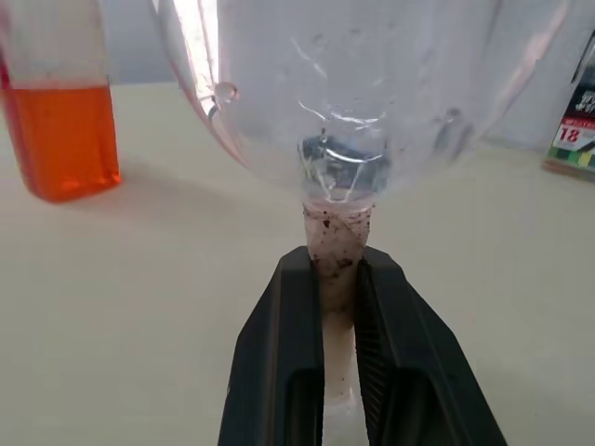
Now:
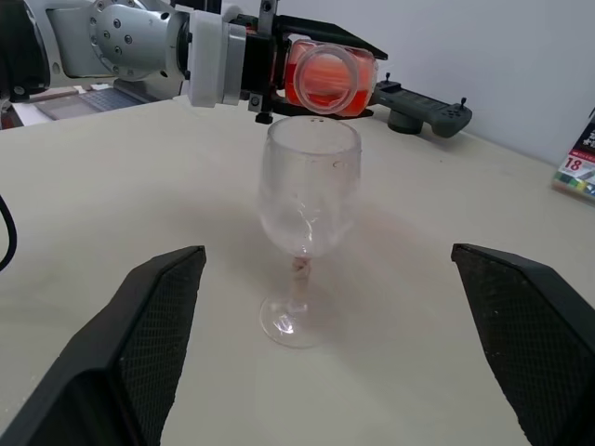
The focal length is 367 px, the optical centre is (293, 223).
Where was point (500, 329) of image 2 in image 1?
on the gripper
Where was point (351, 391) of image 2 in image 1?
out of view
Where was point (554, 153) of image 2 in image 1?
[528, 135]
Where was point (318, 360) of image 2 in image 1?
out of view
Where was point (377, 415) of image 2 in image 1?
out of view
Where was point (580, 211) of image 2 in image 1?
out of view
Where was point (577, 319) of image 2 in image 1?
on the gripper
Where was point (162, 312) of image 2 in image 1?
on the gripper
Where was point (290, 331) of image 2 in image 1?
out of view
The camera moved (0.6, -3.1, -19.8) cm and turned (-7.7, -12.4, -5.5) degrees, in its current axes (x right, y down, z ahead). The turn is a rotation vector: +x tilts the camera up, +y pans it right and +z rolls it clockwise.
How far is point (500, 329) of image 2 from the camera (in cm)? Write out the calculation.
Same point in image 1: it moves with the camera, so can't triangulate
Estimated depth ≈ 8.0 cm
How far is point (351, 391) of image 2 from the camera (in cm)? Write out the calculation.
Same point in image 1: out of view, so can't triangulate
Estimated depth ≈ 26.8 cm
